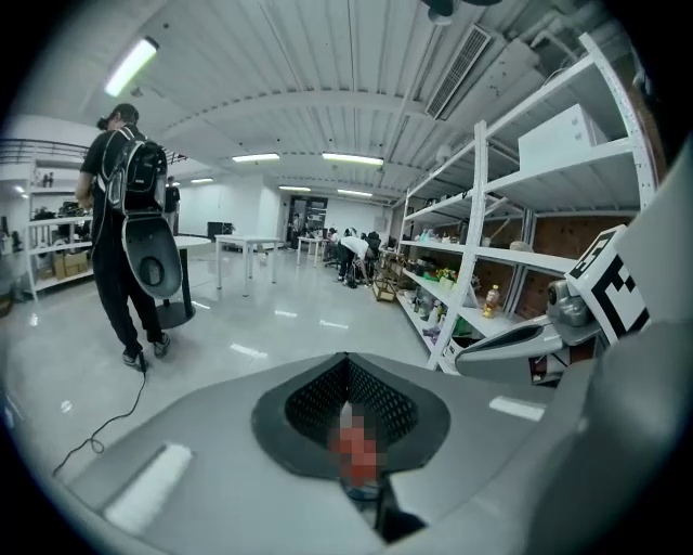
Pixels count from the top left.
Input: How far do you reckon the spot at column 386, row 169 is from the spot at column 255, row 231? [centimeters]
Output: 425.8 centimeters
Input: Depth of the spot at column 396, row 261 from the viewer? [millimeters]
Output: 2715 millimeters
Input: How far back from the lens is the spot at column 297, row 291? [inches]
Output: 98.9 inches
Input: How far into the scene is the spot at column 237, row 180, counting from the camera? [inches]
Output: 175.5 inches
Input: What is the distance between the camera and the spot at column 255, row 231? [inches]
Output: 187.0 inches
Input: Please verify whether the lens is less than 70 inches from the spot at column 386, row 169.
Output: No
